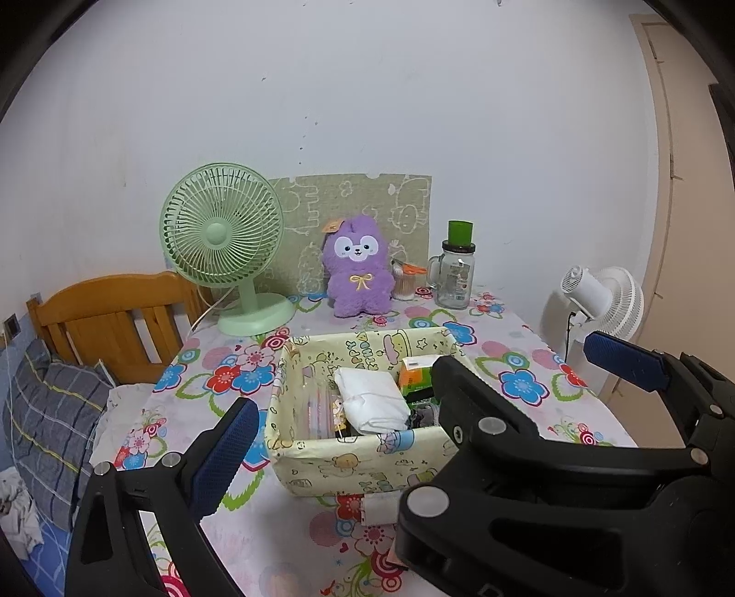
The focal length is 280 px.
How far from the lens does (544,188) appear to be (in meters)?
0.630

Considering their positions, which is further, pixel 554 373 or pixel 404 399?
pixel 554 373

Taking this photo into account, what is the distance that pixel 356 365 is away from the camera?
0.338 m

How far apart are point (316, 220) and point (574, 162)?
790 millimetres

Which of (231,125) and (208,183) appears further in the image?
(231,125)

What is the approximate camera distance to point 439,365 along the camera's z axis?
10.3 cm

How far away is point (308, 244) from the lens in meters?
0.638

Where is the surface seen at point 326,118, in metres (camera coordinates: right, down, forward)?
(-0.096, -0.446, 0.502)

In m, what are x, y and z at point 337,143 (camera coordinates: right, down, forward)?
(-0.072, -0.394, 0.535)

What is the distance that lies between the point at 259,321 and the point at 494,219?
0.622 metres

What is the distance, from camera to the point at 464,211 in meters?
0.647

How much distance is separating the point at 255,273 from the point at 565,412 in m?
0.544

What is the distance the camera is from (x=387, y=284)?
22.74 inches

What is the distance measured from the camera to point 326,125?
51.0 cm

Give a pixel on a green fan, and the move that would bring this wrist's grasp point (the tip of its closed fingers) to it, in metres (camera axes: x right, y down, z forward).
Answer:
[225,239], offset (-0.225, -0.162, 0.255)

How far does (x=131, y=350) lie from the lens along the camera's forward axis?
648 millimetres

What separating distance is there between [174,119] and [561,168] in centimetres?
104.8

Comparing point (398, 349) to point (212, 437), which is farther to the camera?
point (398, 349)

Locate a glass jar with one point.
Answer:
(455, 276)

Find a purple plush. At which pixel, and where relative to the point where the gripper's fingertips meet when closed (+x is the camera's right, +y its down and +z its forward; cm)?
[358, 271], offset (-2.4, -13.4, 42.5)
